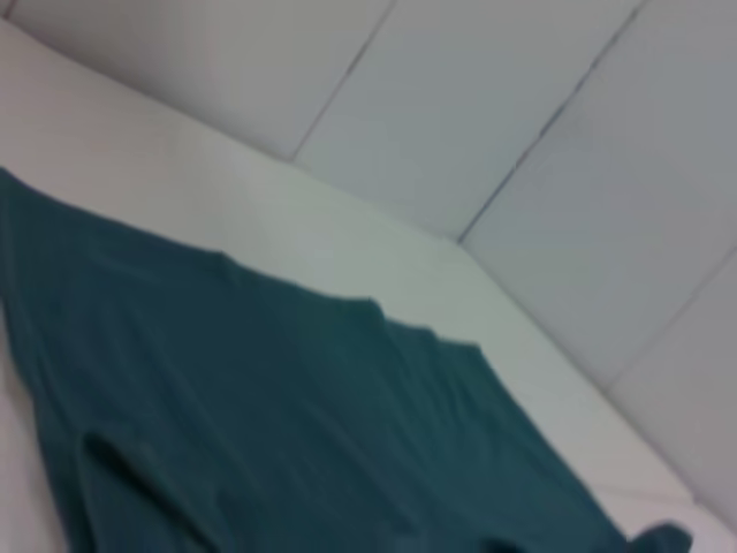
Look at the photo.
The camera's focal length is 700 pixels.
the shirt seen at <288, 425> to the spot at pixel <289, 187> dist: 19.7in
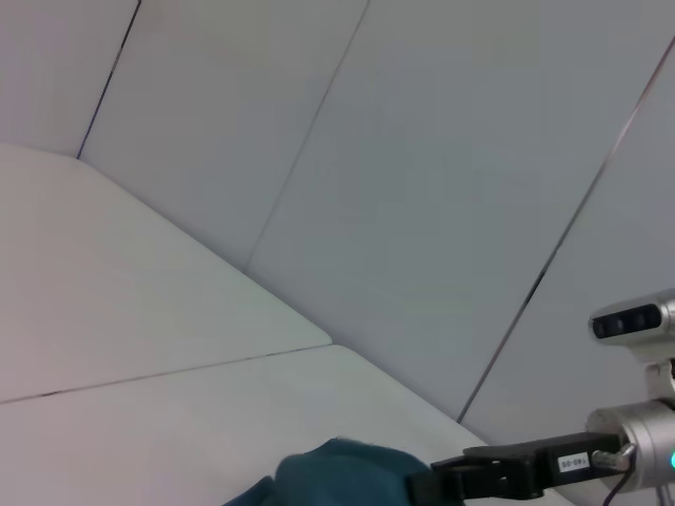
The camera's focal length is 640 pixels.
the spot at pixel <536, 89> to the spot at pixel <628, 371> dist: 13.6in
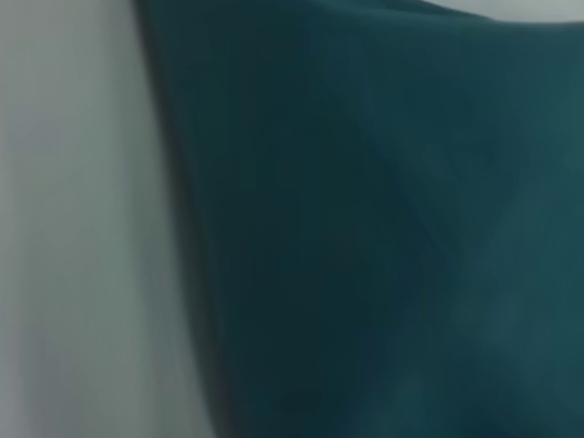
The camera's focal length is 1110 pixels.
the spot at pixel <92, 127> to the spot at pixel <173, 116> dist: 0.8in
